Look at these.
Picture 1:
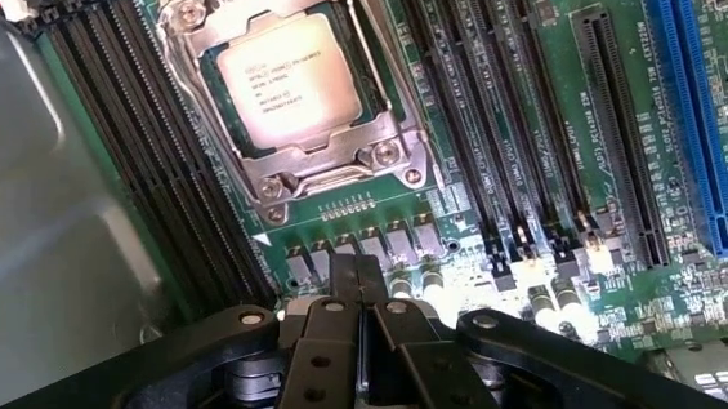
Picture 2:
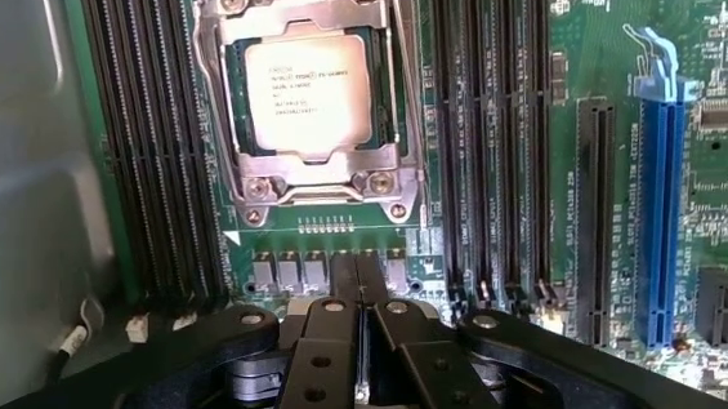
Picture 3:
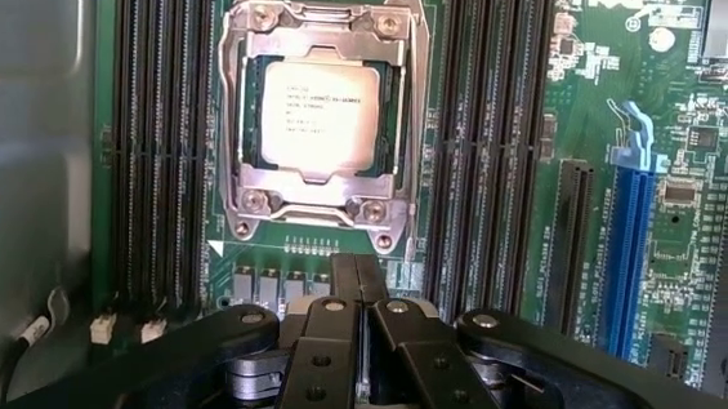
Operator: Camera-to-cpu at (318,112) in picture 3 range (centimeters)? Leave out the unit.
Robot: 18.8
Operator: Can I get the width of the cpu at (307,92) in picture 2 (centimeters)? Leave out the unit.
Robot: 4.3
